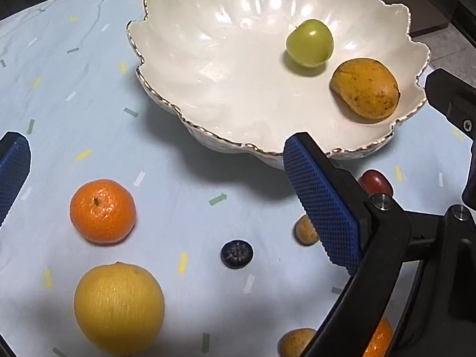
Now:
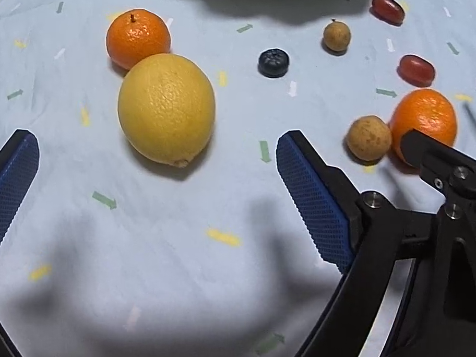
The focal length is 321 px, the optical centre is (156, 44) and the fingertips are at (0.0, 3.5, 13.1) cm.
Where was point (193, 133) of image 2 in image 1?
[137, 345]
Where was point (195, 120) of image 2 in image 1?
[139, 337]
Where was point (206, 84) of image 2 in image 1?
[157, 305]
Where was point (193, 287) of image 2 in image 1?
out of view
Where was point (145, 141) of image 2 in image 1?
[95, 341]
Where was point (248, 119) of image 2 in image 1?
[197, 311]
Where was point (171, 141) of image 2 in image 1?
[116, 348]
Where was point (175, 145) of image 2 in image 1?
[120, 346]
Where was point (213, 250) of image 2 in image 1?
out of view
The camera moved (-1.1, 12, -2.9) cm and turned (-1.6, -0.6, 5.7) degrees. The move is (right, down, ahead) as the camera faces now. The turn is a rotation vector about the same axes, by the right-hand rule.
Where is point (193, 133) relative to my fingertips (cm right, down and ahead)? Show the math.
Match in image 1: (137, 345)
Lens distortion: too large to triangulate
Depth by eye ≈ 15.1 cm
Right of the camera = (x - centre x) × depth / focal length = (193 - 156) × 15.1 / 321 = 1.7 cm
Down from the camera = (y - centre y) × depth / focal length = (133 - 44) × 15.1 / 321 = 4.2 cm
From the fingertips = (right, down, depth) - fingertips = (1.7, 4.2, 15.1) - (0.0, 3.5, 13.1) = (1.7, 0.7, 2.0) cm
Is that point where the fingertips would close? no
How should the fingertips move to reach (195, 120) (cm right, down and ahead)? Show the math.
Match in image 1: (139, 337)
Lens distortion: too large to triangulate
Depth by eye ≈ 15.2 cm
Right of the camera = (x - centre x) × depth / focal length = (195 - 156) × 15.2 / 321 = 1.8 cm
Down from the camera = (y - centre y) × depth / focal length = (120 - 44) × 15.2 / 321 = 3.6 cm
From the fingertips = (right, down, depth) - fingertips = (1.8, 3.6, 15.2) - (0.0, 3.5, 13.1) = (1.8, 0.1, 2.1) cm
Is that point where the fingertips would close? no
